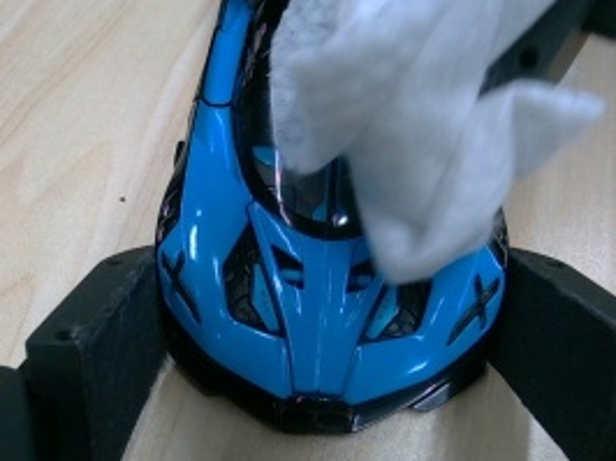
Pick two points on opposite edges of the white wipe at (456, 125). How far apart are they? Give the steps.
Physical span ~ 4.1 cm
Opposite edges: (274, 125), (587, 125)
Apparent span = 587 - 274 = 313 px
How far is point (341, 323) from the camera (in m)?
0.078
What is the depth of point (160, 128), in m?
0.140
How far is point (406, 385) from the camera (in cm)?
7.7
